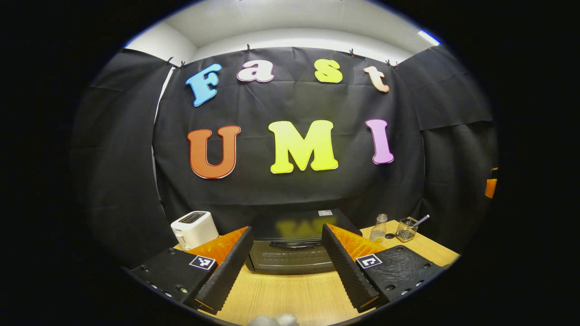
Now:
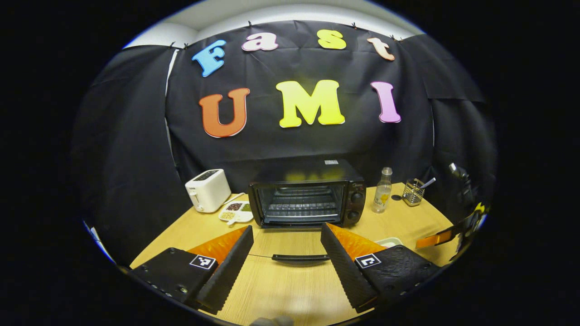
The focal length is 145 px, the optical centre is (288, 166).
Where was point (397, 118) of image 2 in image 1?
[390, 158]
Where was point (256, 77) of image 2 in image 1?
[249, 114]
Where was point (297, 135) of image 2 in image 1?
[289, 181]
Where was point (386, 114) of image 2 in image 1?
[380, 155]
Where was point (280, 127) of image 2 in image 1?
[271, 173]
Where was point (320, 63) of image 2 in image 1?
[315, 100]
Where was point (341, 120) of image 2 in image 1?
[335, 165]
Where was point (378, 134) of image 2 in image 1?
[371, 176]
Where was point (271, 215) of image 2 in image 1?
[264, 264]
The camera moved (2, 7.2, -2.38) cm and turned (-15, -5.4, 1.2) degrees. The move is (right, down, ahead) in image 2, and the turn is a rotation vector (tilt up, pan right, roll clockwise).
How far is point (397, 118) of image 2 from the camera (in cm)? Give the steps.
Match in image 1: (390, 158)
Lens distortion: too large to triangulate
Depth ≈ 59.8 cm
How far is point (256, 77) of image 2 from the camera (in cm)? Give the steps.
Match in image 1: (249, 114)
Lens distortion: too large to triangulate
Depth ≈ 61.6 cm
